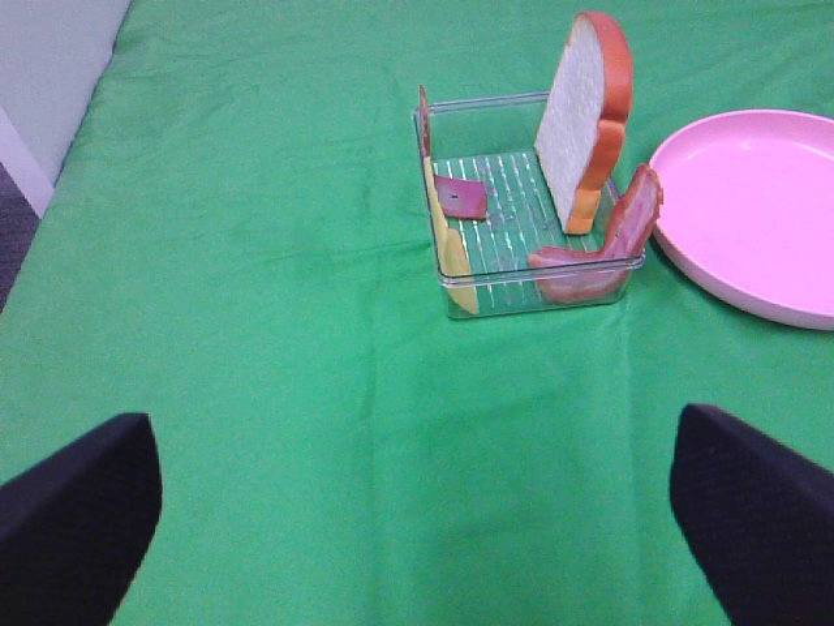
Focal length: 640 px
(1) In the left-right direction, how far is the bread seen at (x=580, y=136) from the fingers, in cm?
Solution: Right by 12.0 cm.
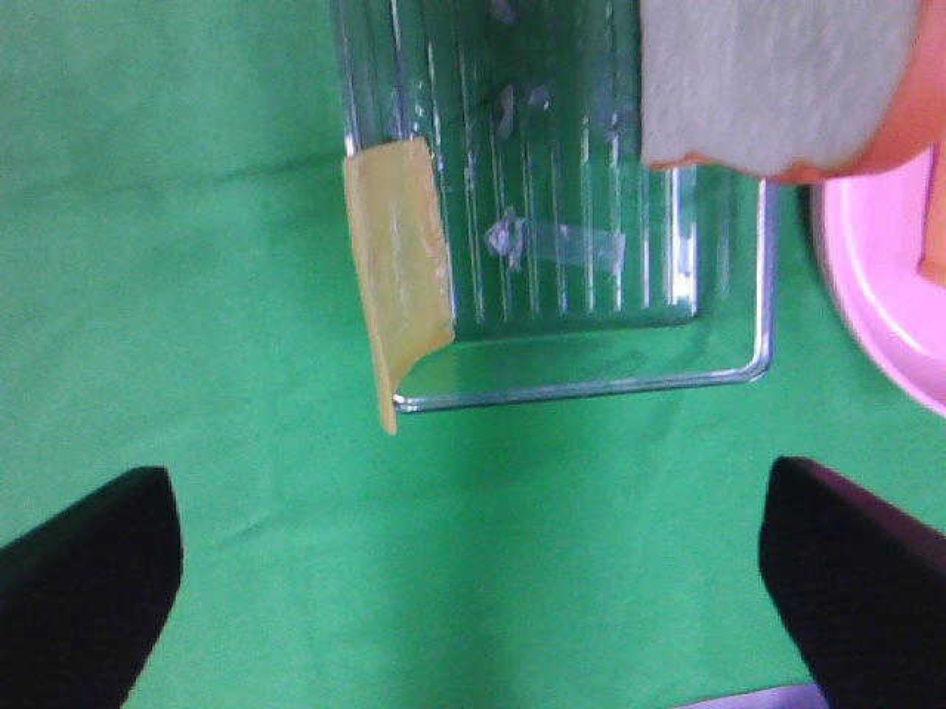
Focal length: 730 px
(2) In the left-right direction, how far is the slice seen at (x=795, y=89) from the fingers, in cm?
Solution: Right by 8.0 cm.
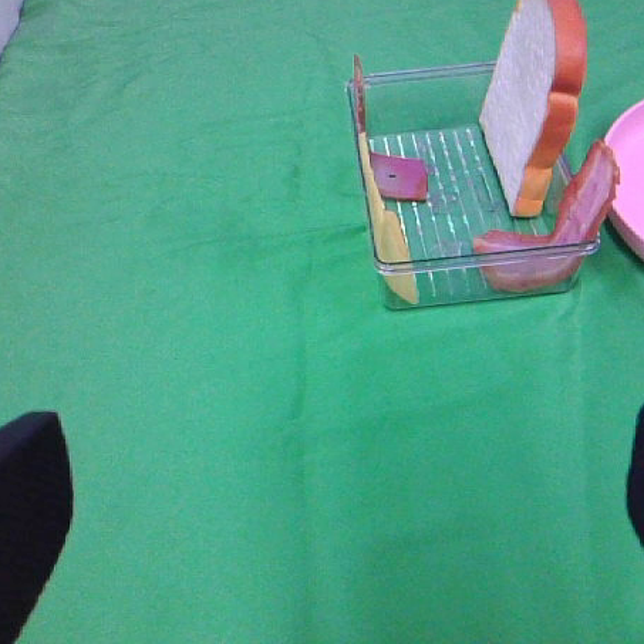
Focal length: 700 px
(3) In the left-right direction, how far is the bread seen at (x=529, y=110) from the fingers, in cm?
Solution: Right by 12.0 cm.
